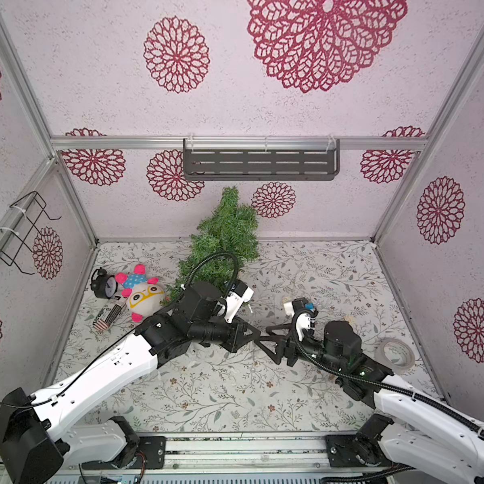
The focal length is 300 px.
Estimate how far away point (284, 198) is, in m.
1.146
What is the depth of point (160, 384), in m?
0.866
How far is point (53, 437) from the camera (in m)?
0.417
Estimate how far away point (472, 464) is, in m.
0.457
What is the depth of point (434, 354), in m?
0.971
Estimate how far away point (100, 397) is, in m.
0.465
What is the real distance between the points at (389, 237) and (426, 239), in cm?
23.1
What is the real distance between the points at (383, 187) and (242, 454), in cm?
100.2
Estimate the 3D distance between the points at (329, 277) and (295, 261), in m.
0.141
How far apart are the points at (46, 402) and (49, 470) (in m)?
0.109
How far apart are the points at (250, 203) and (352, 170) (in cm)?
37.6
